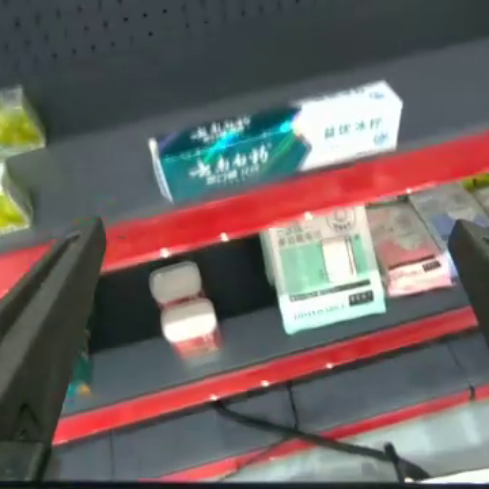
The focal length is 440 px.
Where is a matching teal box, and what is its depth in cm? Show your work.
Location: (275, 136)
Edges: (154, 173), (402, 109)
Span in the image = √((402 − 154)² + (173 − 109)²) = 256 px
Actual span ≈ 22.2 cm
Distance from the camera = focal length × actual span ÷ span in the image = 440 × 22.2 ÷ 256 = 38.2 cm
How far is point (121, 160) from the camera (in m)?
0.434
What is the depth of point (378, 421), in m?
1.034
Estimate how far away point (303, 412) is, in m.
1.010
